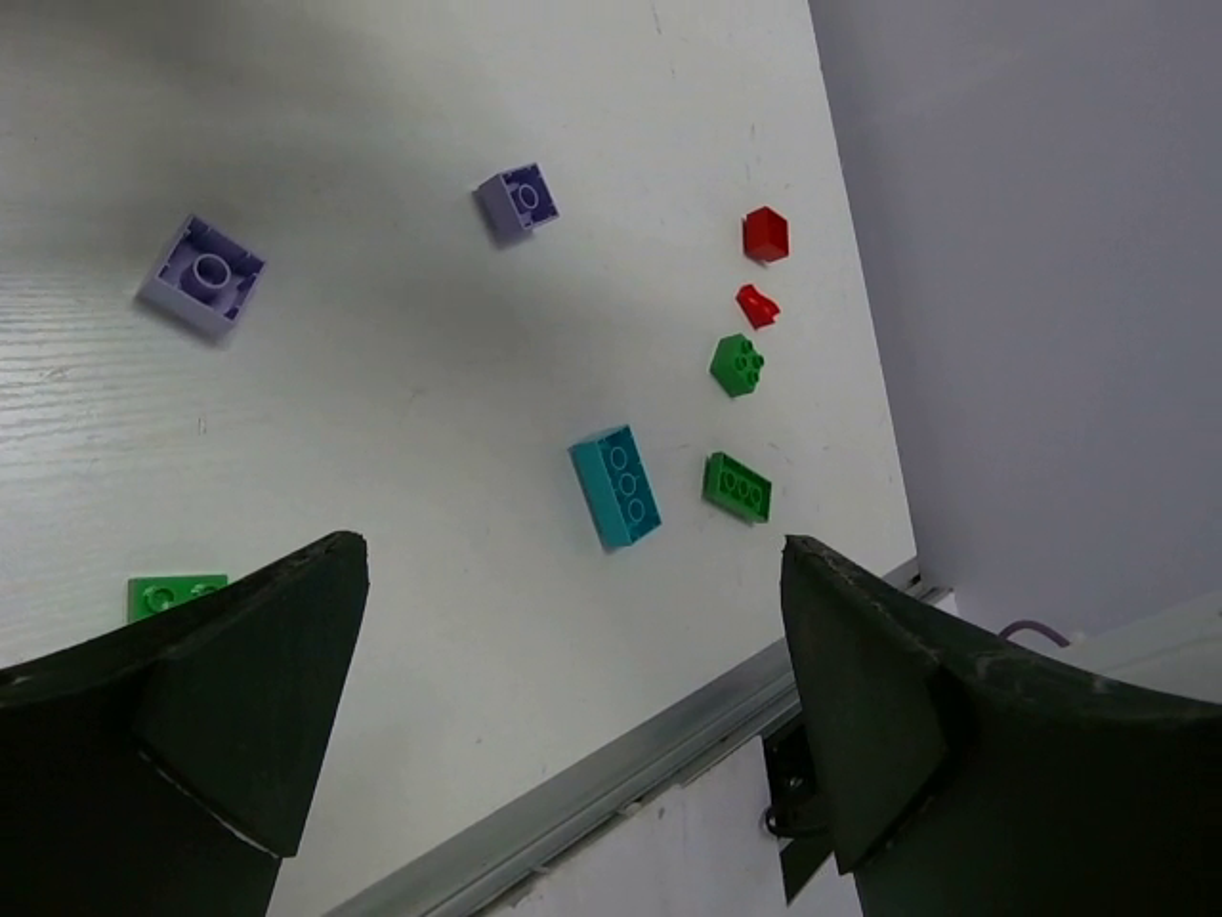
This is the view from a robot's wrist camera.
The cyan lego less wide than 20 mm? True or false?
false
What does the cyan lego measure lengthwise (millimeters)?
Around 64 mm long.
